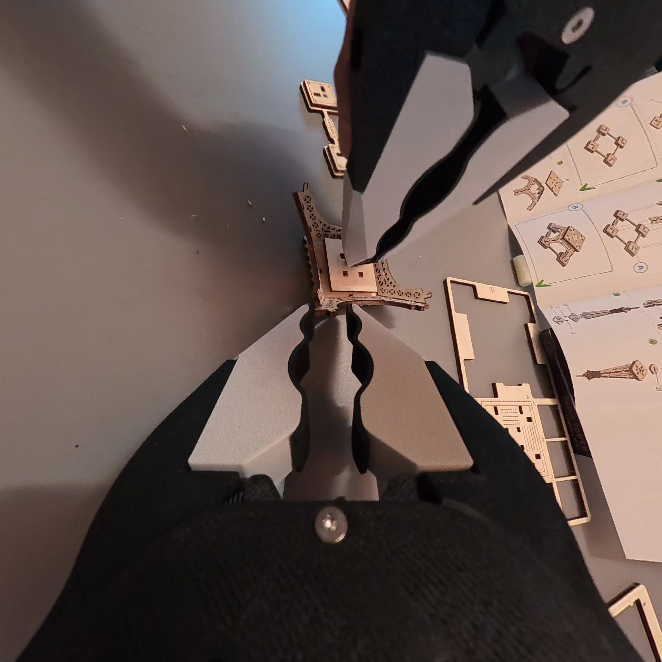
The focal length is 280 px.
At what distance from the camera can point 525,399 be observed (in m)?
0.195

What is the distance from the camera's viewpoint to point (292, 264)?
0.535ft

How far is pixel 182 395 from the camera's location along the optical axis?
0.124m

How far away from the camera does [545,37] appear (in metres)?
0.064

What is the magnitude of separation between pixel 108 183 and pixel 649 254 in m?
0.353

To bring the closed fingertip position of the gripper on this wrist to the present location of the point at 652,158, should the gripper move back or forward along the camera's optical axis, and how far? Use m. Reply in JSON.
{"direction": "forward", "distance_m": 0.068}

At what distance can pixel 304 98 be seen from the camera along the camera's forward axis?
0.206m

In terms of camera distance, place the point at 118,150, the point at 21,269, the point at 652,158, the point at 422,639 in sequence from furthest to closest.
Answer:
the point at 652,158
the point at 118,150
the point at 21,269
the point at 422,639

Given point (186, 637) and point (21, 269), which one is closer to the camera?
point (186, 637)

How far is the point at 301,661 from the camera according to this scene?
3.6cm

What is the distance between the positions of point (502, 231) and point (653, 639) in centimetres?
29.6

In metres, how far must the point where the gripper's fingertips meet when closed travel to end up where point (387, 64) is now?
0.101

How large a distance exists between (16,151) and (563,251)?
1.140 feet

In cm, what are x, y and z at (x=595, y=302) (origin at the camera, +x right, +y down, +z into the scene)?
(20.0, -2.2, 21.0)

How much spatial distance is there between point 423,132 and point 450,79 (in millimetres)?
13

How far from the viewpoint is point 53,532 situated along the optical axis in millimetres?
97

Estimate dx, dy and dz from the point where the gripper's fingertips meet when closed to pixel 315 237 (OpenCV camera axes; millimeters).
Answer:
(-9, -39, 6)

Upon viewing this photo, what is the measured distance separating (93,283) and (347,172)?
0.392ft

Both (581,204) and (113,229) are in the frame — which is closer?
(113,229)

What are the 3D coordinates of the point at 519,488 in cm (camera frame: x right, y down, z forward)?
(4.0, 3.3, 5.9)

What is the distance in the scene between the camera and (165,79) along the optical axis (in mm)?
168

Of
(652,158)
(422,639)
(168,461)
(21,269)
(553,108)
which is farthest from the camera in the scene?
(652,158)

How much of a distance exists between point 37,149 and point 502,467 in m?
0.223

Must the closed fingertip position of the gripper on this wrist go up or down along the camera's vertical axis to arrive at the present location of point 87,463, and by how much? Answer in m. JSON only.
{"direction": "down", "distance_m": 0.065}

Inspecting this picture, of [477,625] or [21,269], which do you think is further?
[21,269]

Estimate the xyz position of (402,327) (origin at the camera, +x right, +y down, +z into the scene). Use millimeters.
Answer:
(46, -2, 179)

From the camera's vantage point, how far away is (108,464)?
10.8 centimetres
